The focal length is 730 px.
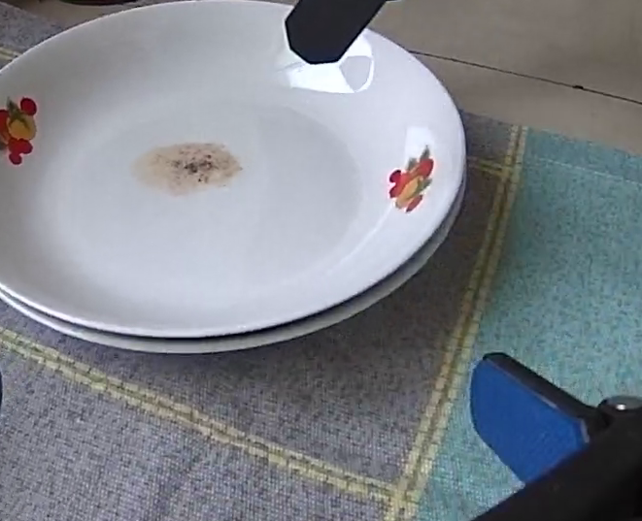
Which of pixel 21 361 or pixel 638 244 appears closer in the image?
pixel 21 361

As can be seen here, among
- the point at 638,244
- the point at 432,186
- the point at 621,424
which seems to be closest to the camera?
the point at 621,424

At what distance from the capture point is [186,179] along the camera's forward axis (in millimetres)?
264

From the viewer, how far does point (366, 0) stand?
18.1cm

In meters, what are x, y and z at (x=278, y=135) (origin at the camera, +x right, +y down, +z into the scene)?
(-0.017, -0.049, 0.281)

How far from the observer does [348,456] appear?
0.200 m

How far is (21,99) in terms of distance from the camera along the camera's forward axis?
26.1cm

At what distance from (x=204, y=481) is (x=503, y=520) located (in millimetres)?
134

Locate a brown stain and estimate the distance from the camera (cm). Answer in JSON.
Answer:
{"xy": [192, 165], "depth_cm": 27.0}

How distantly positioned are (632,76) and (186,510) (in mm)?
298

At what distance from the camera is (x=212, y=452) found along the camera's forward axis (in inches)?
7.83

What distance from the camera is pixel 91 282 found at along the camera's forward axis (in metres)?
0.227

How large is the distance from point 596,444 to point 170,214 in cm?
19.0

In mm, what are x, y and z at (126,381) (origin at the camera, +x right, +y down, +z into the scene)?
(-58, 38, 213)

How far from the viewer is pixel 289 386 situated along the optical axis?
0.212 meters

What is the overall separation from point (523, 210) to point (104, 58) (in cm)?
18.2

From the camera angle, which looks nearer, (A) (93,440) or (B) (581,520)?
(B) (581,520)

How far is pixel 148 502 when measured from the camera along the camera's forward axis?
0.187m
